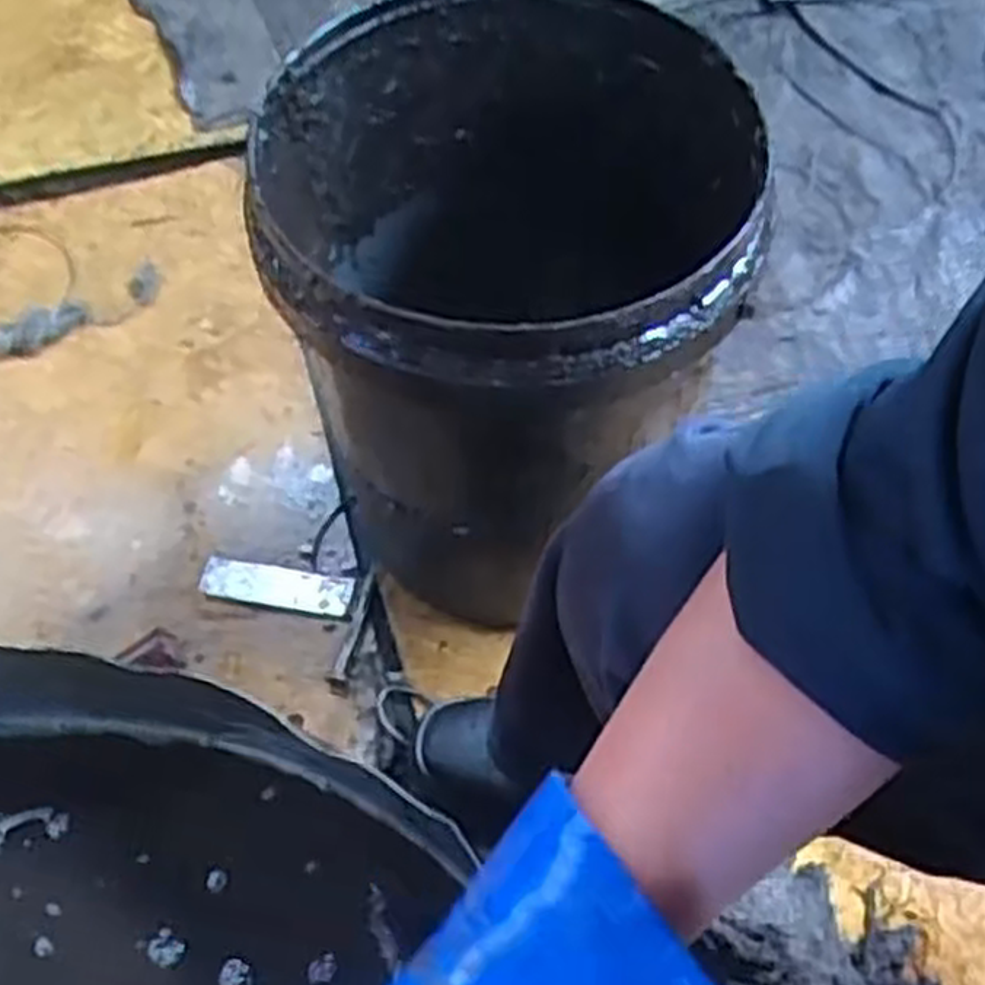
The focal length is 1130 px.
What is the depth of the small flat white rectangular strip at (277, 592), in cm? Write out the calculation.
Edge pixels: (200, 577), (352, 601)
Physical size ≈ 12.0 cm
Size in pixels = √((352 − 200)² + (601 − 577)²) = 154 px
Distance from the camera = focal length × physical size ÷ size in pixels = 1130 × 12.0 ÷ 154 = 88.1 cm
